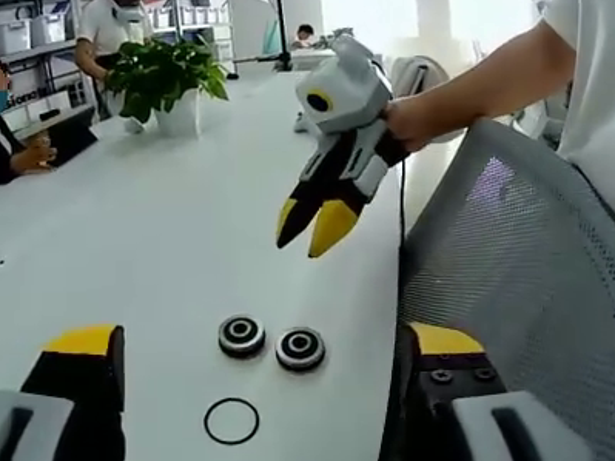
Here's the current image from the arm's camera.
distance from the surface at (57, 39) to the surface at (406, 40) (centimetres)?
490.2 cm

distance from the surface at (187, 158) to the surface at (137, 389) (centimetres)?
57.8 cm

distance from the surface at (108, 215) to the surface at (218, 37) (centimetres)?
443.5 cm

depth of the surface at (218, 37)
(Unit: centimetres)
About 391.6 cm from the camera.

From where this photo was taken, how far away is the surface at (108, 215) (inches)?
About 19.9 in from the camera.

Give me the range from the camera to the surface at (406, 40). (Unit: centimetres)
The depth is 452.3 cm.

